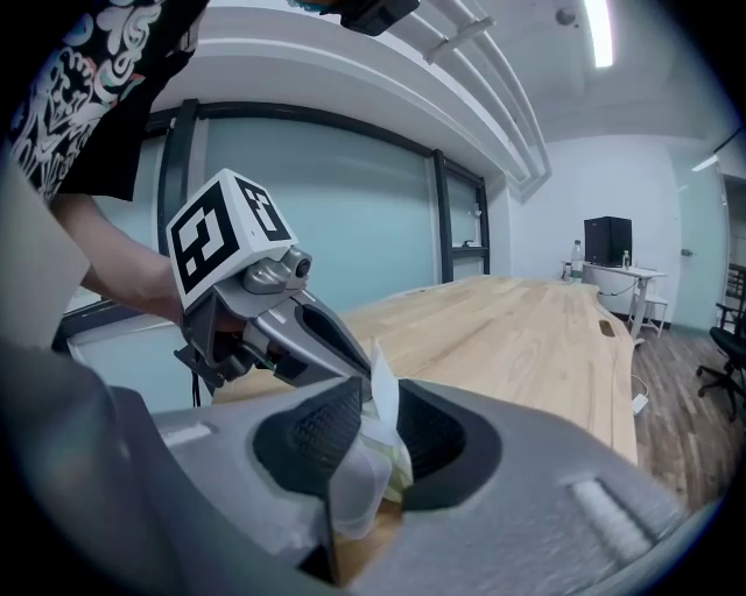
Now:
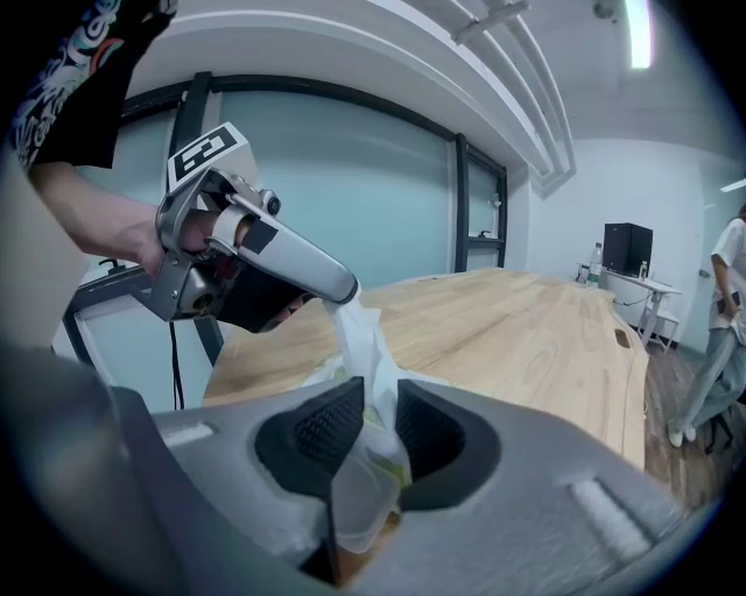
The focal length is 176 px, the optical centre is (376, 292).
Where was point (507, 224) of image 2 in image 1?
[489, 231]
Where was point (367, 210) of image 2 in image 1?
[353, 229]
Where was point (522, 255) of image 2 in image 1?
[506, 260]
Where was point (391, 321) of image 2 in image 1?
[382, 335]
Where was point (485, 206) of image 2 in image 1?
[466, 217]
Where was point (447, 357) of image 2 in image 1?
[435, 364]
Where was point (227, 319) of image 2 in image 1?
moved
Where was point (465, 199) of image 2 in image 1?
[446, 212]
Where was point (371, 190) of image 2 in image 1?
[355, 210]
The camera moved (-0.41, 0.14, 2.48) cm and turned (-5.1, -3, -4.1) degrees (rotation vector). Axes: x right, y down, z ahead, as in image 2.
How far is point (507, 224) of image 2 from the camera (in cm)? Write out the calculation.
Same point in image 1: (489, 231)
Lens distortion: too large to triangulate
Depth by eye ≈ 173.5 cm
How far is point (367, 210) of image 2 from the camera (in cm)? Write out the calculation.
Same point in image 1: (353, 229)
Lens distortion: small
Without the rotation = (353, 229) rotated by (5.1, 3, 4.1) degrees = (367, 210)
Disparity in x = 367 - 367 = 0 px, too small to triangulate
Depth by eye ≈ 96.8 cm
